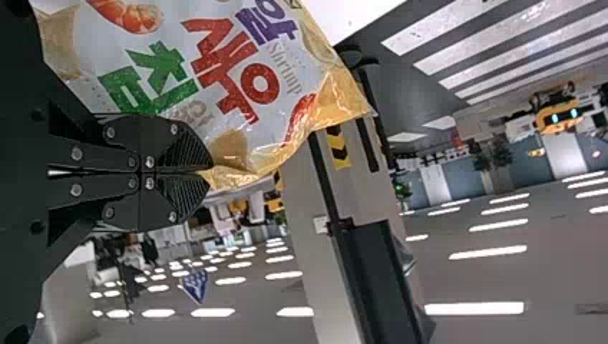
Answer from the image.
Of the pair the spot at pixel (x=570, y=17) and the spot at pixel (x=518, y=248), the one farther out is the spot at pixel (x=518, y=248).
Between the spot at pixel (x=211, y=217) and the spot at pixel (x=542, y=255), the more distant from the lens is the spot at pixel (x=211, y=217).
Of the spot at pixel (x=366, y=89) and the spot at pixel (x=499, y=288), the lower depth value goes to the spot at pixel (x=366, y=89).
From where the picture was taken, the spot at pixel (x=202, y=318) is about 6.13 meters away.
In the real scene, the spot at pixel (x=366, y=89) and the spot at pixel (x=542, y=255) are separated by 4.21 meters, point to point.
In the real scene, the spot at pixel (x=518, y=248) and the spot at pixel (x=499, y=288) are separated by 1.71 meters, point to point.
